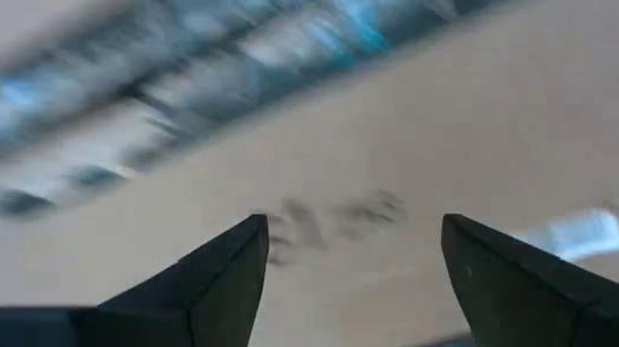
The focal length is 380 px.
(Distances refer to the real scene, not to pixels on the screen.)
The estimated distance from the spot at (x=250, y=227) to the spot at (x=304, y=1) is 0.124m.
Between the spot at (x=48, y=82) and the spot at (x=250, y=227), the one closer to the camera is the spot at (x=250, y=227).
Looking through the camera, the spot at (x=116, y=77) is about 0.194m away.
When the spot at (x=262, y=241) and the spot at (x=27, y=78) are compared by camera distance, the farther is the spot at (x=27, y=78).
